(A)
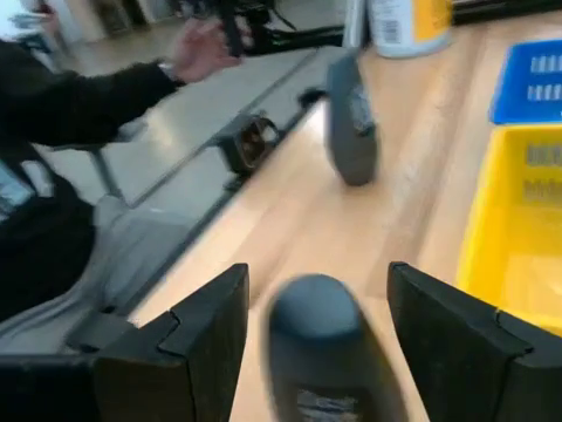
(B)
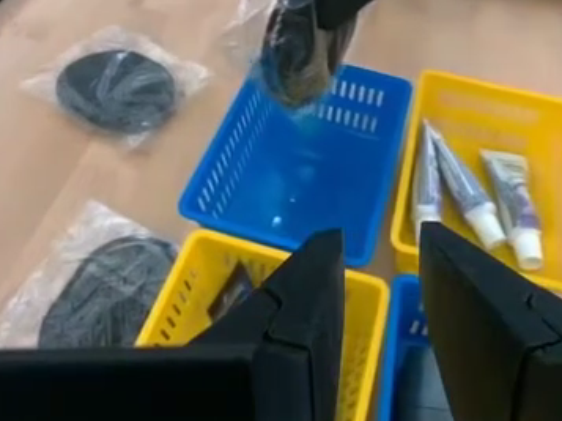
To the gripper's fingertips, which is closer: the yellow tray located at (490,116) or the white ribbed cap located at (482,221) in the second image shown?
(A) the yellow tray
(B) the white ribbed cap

B

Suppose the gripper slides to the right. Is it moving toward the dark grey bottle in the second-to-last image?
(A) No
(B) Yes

B

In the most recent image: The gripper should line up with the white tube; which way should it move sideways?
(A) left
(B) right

B

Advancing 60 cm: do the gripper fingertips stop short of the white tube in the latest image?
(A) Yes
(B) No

B

